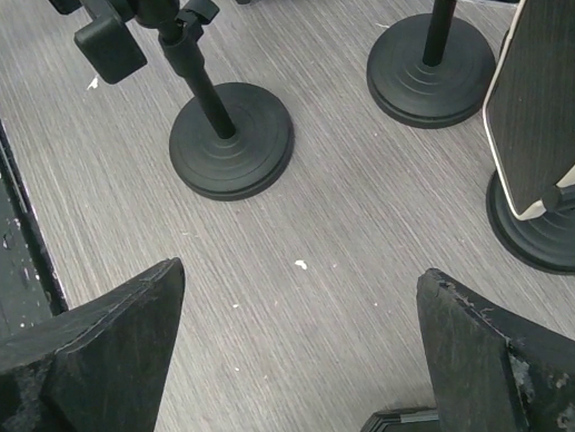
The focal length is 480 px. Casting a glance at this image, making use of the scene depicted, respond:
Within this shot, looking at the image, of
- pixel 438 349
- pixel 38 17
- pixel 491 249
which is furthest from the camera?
pixel 38 17

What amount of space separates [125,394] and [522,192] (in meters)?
0.23

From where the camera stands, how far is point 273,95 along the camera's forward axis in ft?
1.44

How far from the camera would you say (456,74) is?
40.8cm

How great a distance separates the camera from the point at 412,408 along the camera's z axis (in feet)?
1.15

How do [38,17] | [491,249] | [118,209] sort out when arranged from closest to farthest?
[491,249] < [118,209] < [38,17]

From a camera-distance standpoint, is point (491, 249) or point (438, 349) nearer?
point (438, 349)

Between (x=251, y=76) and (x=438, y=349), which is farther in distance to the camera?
(x=251, y=76)

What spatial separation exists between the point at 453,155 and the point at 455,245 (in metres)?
0.08

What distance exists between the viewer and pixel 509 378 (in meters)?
0.08

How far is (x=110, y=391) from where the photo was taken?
98mm

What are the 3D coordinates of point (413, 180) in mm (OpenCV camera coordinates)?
(107, -30, 404)

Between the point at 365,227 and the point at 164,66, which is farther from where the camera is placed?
the point at 164,66

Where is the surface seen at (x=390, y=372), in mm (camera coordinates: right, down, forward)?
(79, 118, 359)

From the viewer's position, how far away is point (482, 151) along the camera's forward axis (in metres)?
0.40

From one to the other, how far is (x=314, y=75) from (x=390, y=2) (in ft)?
0.35

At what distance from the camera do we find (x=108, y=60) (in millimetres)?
243

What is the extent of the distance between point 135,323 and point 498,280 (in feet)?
1.07

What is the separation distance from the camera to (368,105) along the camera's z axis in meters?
0.43

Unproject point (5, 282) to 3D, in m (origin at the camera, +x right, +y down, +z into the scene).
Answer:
(-0.249, 0.058, 0.431)

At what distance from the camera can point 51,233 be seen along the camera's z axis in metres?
0.44

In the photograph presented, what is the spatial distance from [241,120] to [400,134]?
0.14 meters

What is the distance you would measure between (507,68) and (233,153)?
241mm
